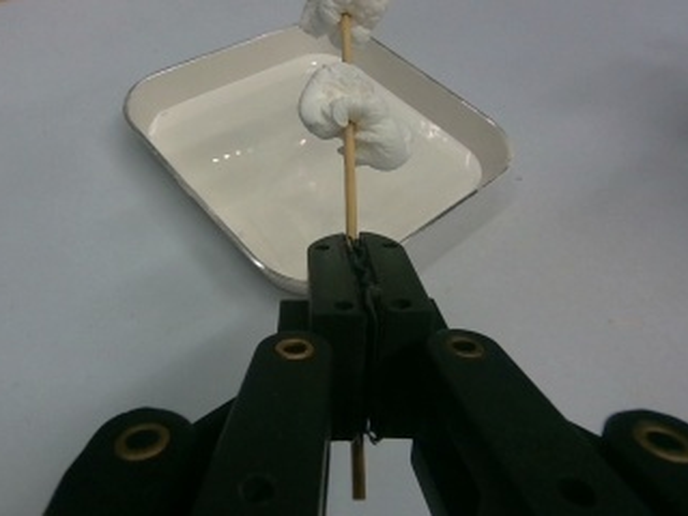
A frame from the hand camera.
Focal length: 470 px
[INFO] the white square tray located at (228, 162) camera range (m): 0.224
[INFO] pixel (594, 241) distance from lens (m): 0.235
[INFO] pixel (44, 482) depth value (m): 0.137
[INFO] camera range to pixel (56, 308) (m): 0.169
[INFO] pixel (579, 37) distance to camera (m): 0.353
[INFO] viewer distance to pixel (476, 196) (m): 0.240
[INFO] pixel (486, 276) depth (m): 0.212
